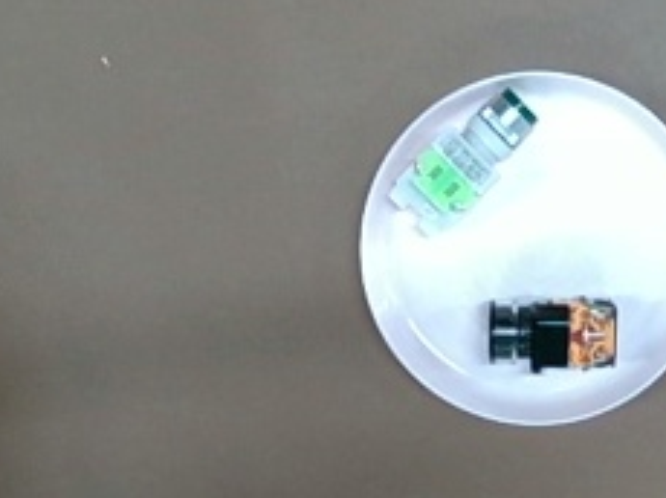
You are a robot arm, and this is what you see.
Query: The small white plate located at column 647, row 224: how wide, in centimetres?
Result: Somewhere near 18.7 centimetres.
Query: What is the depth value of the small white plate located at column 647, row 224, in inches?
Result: Estimated at 23.4 inches.
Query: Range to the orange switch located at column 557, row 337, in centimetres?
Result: Around 58.8 centimetres.
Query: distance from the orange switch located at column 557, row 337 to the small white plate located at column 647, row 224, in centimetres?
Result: Around 7.7 centimetres, point to point.
